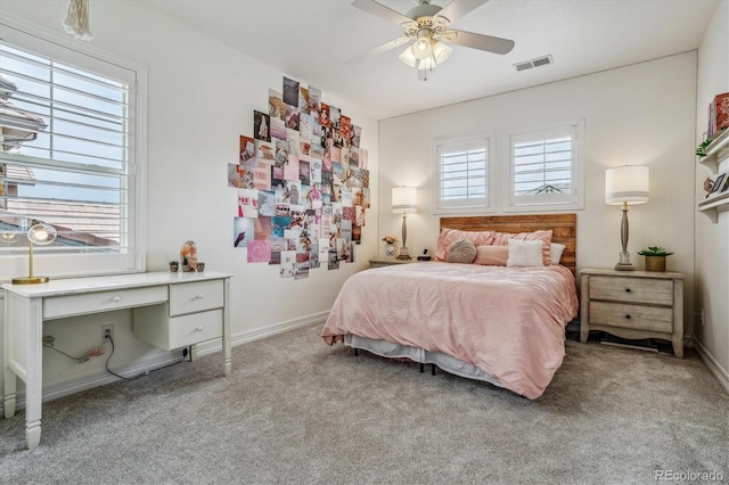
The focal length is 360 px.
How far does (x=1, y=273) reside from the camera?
80.1 inches

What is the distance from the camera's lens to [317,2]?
2607 millimetres

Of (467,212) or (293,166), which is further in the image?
(467,212)

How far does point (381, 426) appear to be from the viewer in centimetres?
187

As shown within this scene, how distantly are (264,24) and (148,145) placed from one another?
1.32m

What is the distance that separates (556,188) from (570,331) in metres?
1.54

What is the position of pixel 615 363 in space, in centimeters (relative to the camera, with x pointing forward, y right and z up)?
(280, 195, -94)

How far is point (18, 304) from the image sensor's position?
1.85 m

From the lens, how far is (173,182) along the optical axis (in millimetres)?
2809

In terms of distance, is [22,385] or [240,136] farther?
[240,136]

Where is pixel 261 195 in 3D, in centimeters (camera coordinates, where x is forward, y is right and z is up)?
(348, -100, 46)

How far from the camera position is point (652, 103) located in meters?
3.49

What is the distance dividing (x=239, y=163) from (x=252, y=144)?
0.24 meters

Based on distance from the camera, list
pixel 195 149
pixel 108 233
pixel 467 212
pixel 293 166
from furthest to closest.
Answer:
1. pixel 467 212
2. pixel 293 166
3. pixel 195 149
4. pixel 108 233

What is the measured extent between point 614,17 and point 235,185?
335cm

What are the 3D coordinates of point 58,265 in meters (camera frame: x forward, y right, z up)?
(2.21, -1.88, -0.14)

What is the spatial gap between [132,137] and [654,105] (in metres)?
4.57

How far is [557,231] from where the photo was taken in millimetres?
3908

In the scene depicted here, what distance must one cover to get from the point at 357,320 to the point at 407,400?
0.79m

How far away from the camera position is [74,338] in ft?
7.47

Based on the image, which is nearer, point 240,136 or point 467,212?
point 240,136

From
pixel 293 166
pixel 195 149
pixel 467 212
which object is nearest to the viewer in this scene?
pixel 195 149

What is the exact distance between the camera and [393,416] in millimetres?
1979
